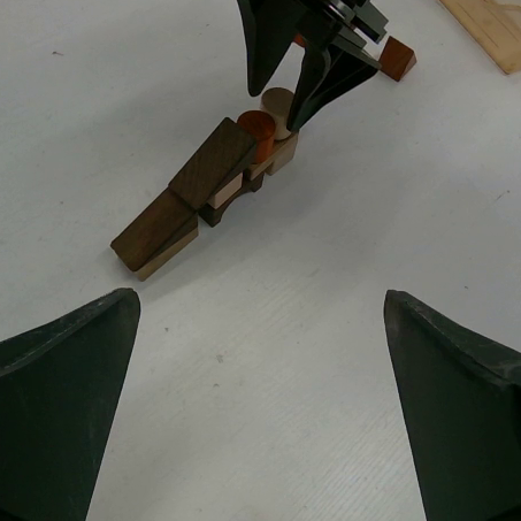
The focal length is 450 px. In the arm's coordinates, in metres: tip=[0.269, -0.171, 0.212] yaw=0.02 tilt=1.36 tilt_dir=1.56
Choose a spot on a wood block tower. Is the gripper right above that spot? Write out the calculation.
Wood block tower: pixel (217, 188)
Spot straight below the gripper: (230, 395)
Gap right in the picture ≈ -0.018 m
Gap up in the picture ≈ 0.127 m
Picture right, in the arm's axes = (cos(yaw), sin(yaw)) = (cos(0.02), sin(0.02)) = (1.000, 0.020)
Picture up, in the arm's axes = (-sin(yaw), cos(yaw)) = (-0.020, 1.000)
Move = gap right · picture right + gap up · picture up = -0.018 · (1.000, 0.020) + 0.127 · (-0.020, 1.000) = (-0.021, 0.127) m
Goal = tip + move = (0.269, -0.171) + (-0.021, 0.127) = (0.248, -0.044) m
Distance to move = √((-0.021)² + 0.127²) = 0.129 m
Lined up (within 0.02 m)? 0.129 ≥ 0.02, so no
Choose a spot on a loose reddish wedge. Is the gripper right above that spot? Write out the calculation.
Loose reddish wedge: pixel (399, 56)
Spot straight below the gripper: (230, 395)
Gap right in the picture ≈ 0.151 m
Gap up in the picture ≈ 0.326 m
Picture right, in the arm's axes = (cos(yaw), sin(yaw)) = (cos(0.02), sin(0.02)) = (1.000, 0.020)
Picture up, in the arm's axes = (-sin(yaw), cos(yaw)) = (-0.020, 1.000)
Move = gap right · picture right + gap up · picture up = 0.151 · (1.000, 0.020) + 0.326 · (-0.020, 1.000) = (0.144, 0.329) m
Goal = tip + move = (0.269, -0.171) + (0.144, 0.329) = (0.413, 0.158) m
Distance to move = √(0.144² + 0.329²) = 0.359 m
Lined up (within 0.02 m)? 0.359 ≥ 0.02, so no
